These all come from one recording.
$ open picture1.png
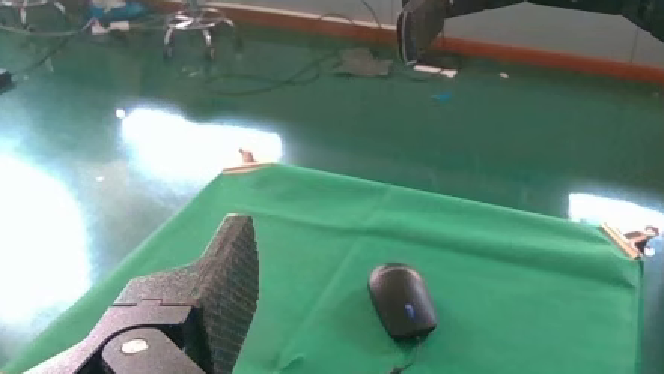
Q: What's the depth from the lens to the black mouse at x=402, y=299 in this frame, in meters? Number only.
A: 0.71
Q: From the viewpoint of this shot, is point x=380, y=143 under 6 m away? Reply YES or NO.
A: YES
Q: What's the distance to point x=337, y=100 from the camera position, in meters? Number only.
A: 3.15
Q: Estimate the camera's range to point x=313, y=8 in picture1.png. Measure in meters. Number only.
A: 3.70
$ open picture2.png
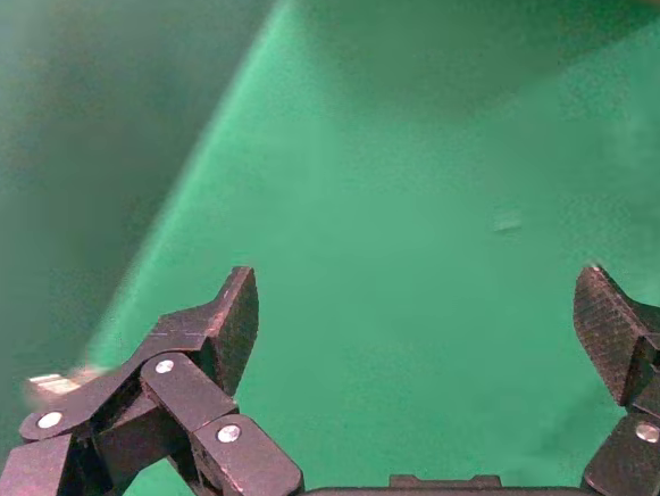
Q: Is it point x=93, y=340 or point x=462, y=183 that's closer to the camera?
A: point x=462, y=183
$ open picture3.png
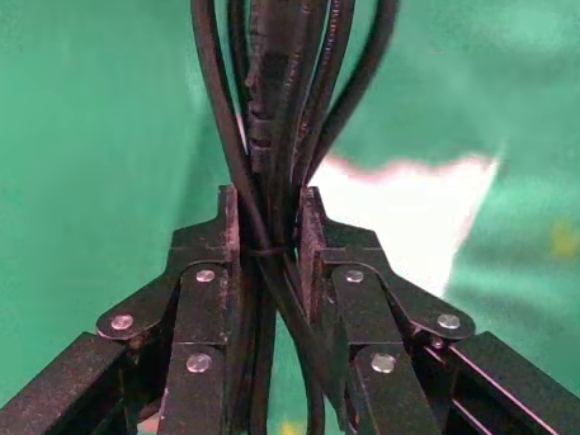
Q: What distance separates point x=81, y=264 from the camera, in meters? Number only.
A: 0.27
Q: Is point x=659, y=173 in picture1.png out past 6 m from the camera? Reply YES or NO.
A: NO
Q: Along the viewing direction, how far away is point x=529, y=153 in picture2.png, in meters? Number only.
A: 0.22
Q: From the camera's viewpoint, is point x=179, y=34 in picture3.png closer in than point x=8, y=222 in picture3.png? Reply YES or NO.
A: YES
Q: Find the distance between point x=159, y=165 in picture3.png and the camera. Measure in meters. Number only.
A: 0.25
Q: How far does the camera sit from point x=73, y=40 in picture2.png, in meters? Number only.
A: 0.40
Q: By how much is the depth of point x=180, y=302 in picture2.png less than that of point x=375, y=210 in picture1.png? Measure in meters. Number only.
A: 0.56
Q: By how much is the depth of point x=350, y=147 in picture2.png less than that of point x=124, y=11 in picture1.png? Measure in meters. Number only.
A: 3.81
